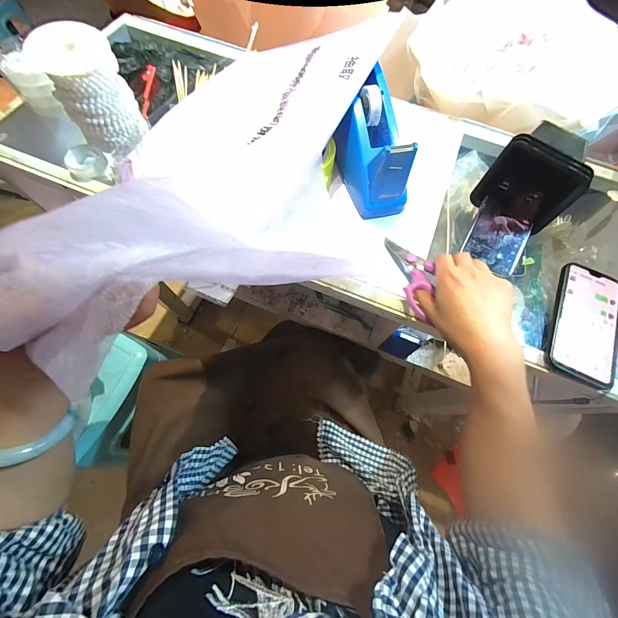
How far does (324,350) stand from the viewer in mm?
523

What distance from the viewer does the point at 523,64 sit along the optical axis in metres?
0.618

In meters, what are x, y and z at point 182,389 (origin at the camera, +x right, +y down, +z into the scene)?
(-0.233, 0.149, 0.554)

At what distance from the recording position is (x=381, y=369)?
106.7 centimetres

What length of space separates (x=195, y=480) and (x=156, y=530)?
0.135 meters

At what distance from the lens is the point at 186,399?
543 mm

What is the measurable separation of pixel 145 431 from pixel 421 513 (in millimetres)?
449

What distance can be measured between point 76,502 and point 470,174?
1.349 m

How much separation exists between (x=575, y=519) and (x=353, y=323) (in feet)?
2.519

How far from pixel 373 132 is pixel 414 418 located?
949mm

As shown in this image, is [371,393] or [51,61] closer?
[51,61]

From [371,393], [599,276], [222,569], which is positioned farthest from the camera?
[371,393]

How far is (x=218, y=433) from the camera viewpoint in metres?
0.525

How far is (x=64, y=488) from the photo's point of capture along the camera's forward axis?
0.888ft

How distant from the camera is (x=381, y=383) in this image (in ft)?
3.492

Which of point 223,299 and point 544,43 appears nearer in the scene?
point 223,299

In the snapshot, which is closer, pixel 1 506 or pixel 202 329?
pixel 1 506

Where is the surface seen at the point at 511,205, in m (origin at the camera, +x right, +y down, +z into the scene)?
(0.292, -0.148, 0.409)

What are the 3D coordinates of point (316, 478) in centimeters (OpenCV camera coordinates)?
(0.9, 18.3, 32.1)

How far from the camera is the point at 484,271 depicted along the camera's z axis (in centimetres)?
29.2

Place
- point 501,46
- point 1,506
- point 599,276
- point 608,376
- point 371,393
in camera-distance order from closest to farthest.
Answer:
point 1,506
point 608,376
point 599,276
point 501,46
point 371,393

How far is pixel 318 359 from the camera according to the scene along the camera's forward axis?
20.42 inches
